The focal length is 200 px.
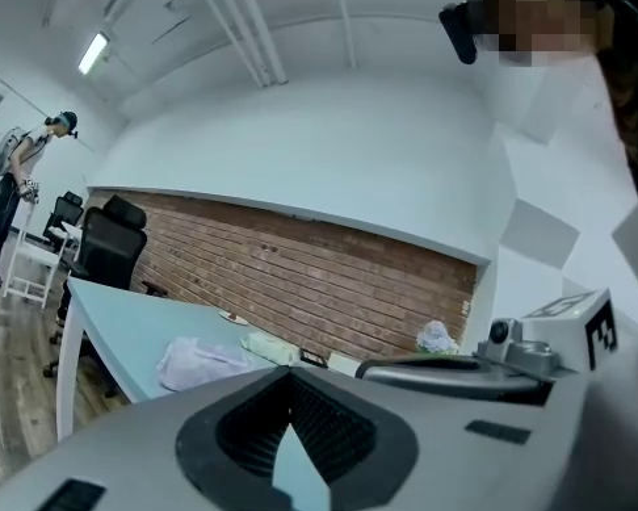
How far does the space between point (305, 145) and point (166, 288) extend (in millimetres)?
1368

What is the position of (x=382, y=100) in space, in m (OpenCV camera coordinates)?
(0.483, -1.103, 1.222)

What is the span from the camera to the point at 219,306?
1.044 meters

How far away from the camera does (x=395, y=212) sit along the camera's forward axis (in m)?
0.943

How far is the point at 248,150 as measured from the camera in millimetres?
1254

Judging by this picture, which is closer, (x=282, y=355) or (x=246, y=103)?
(x=282, y=355)

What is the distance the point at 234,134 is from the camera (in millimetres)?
1356

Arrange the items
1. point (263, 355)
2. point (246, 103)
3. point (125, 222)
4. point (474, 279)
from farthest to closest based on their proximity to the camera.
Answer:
point (246, 103), point (125, 222), point (474, 279), point (263, 355)

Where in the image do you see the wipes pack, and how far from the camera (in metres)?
(198, 359), 0.249 metres

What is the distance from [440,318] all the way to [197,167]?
187.2 cm

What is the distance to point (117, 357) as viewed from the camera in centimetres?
20.0

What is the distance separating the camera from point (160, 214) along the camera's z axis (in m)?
1.392

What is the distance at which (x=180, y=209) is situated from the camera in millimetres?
1358

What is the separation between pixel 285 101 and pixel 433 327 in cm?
181.2

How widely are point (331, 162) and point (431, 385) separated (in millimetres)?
1171

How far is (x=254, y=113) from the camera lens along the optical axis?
4.623 feet

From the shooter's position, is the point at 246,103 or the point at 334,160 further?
the point at 246,103

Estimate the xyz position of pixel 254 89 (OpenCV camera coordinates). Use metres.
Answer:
(-0.577, -1.640, 1.568)
